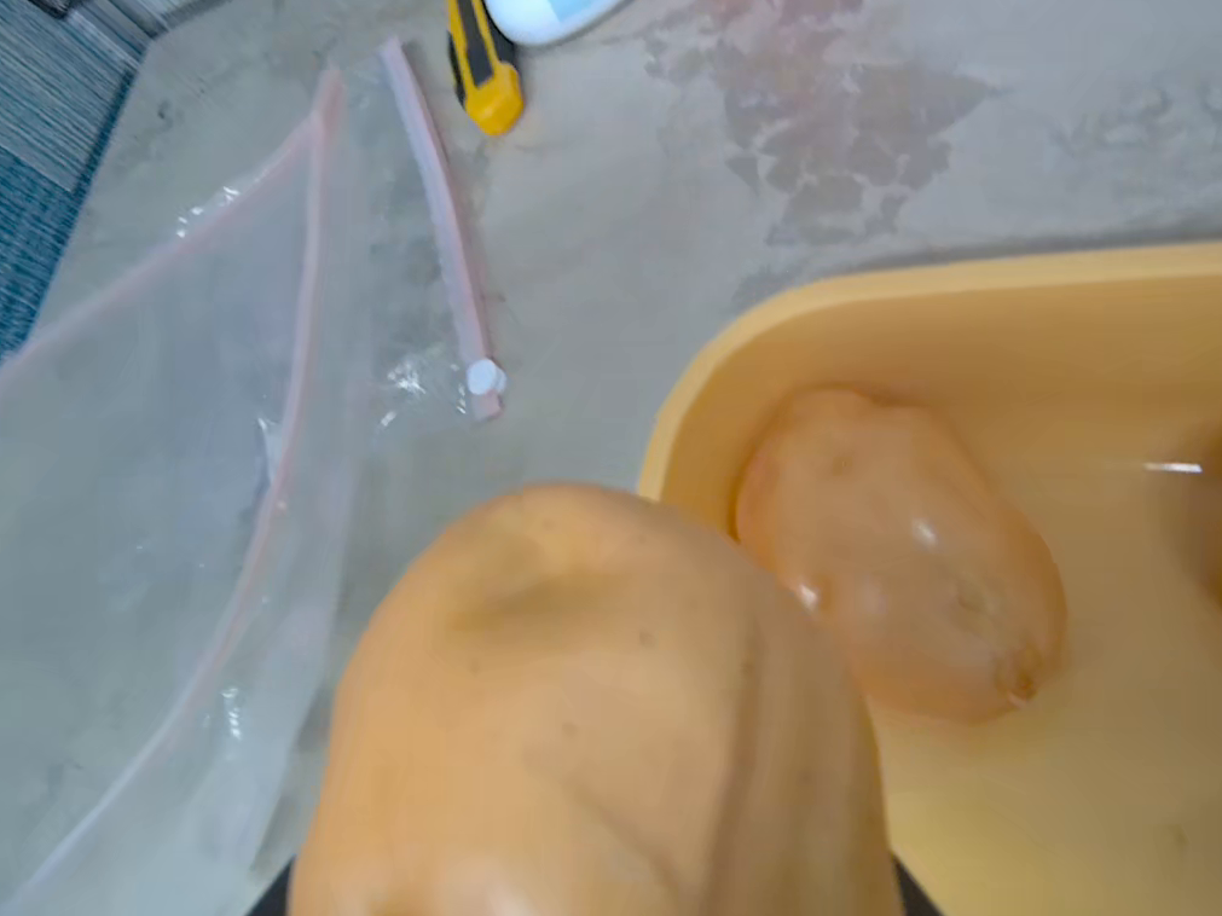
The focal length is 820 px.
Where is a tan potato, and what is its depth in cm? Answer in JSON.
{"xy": [595, 804], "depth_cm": 6.9}
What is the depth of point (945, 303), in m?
0.211
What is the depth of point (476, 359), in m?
0.373
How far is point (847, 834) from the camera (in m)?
0.077
